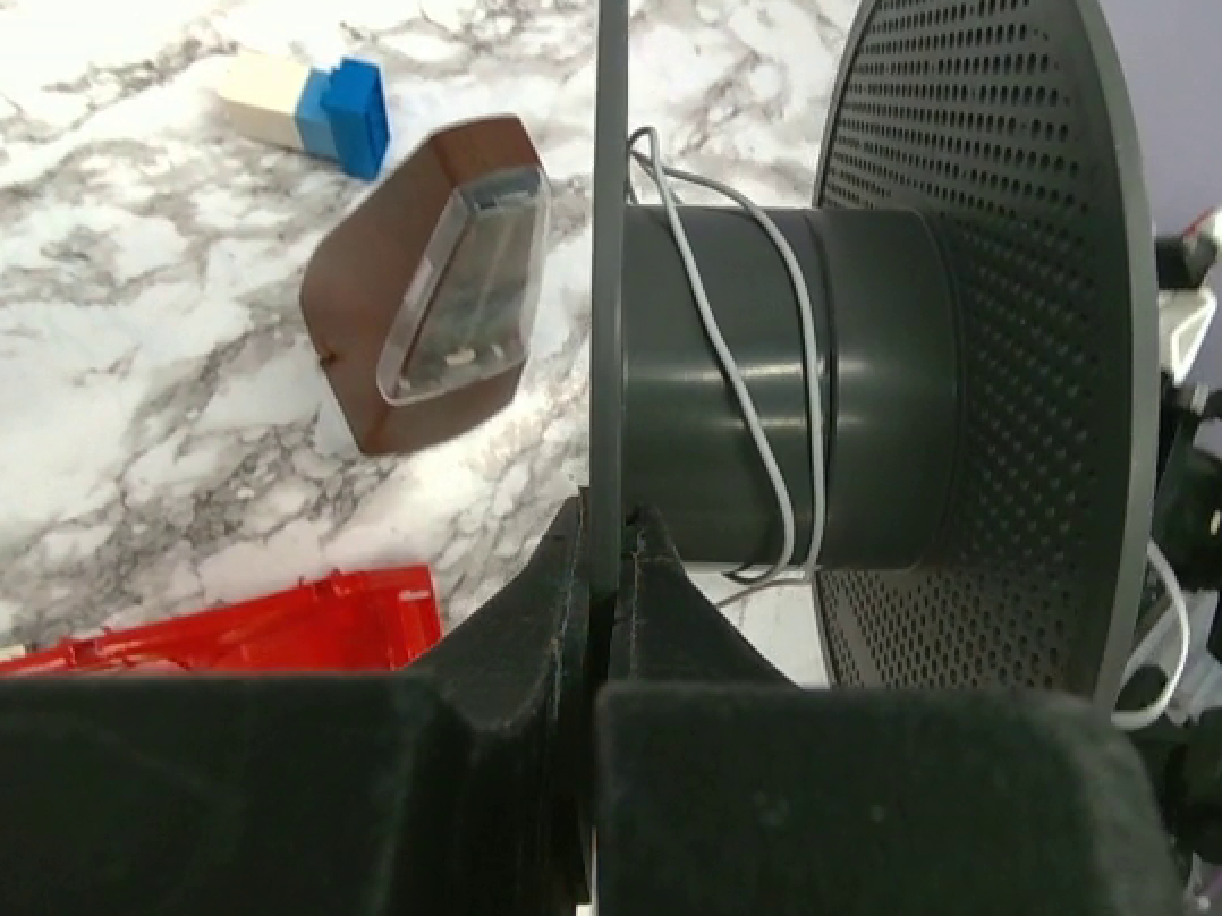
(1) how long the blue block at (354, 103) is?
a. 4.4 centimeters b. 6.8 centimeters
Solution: b
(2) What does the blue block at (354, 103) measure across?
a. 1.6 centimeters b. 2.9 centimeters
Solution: b
